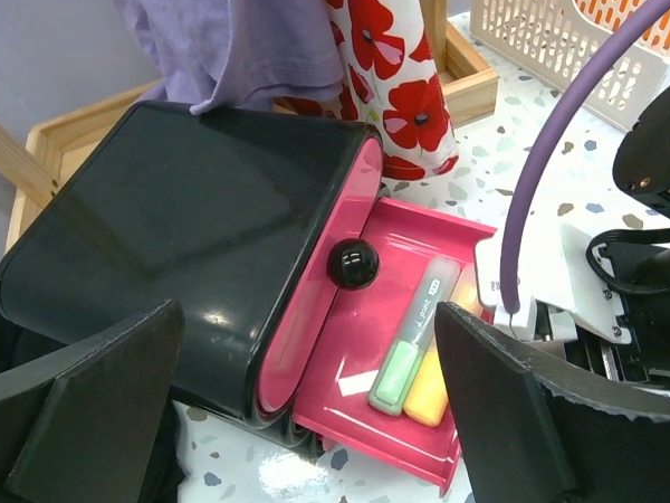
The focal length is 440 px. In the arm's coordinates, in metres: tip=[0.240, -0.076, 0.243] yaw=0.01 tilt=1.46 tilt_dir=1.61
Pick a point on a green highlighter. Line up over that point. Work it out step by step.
Green highlighter: pixel (409, 348)
Where the gripper would land: (373, 419)
Offset right in the image ≈ 0.027 m
Offset up in the image ≈ 0.041 m
Image right, in the arm's axes = (cos(yaw), sin(yaw)) = (cos(0.01), sin(0.01)) = (1.000, 0.010)
Image up, in the arm's axes = (-sin(yaw), cos(yaw)) = (-0.010, 1.000)
Move = offset right × image right + offset up × image up = 0.027 × (1.000, 0.010) + 0.041 × (-0.010, 1.000) = (0.027, 0.041) m
New position = tip + move = (0.240, -0.076) + (0.027, 0.041) = (0.267, -0.035) m
Length of the move = √(0.027² + 0.041²) = 0.049 m
Lined up before moving (within 0.02 m)? 0.049 ≥ 0.02, so no
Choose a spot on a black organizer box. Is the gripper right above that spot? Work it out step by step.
Black organizer box: pixel (191, 247)
Where the gripper would land: (373, 419)
Offset right in the image ≈ -0.081 m
Offset up in the image ≈ 0.071 m
Image right, in the arm's axes = (cos(yaw), sin(yaw)) = (cos(0.01), sin(0.01)) = (1.000, 0.010)
Image up, in the arm's axes = (-sin(yaw), cos(yaw)) = (-0.010, 1.000)
Move = offset right × image right + offset up × image up = -0.081 × (1.000, 0.010) + 0.071 × (-0.010, 1.000) = (-0.082, 0.070) m
New position = tip + move = (0.240, -0.076) + (-0.082, 0.070) = (0.158, -0.006) m
Length of the move = √((-0.082)² + 0.070²) = 0.108 m
Lined up (within 0.02 m)? 0.108 ≥ 0.02, so no
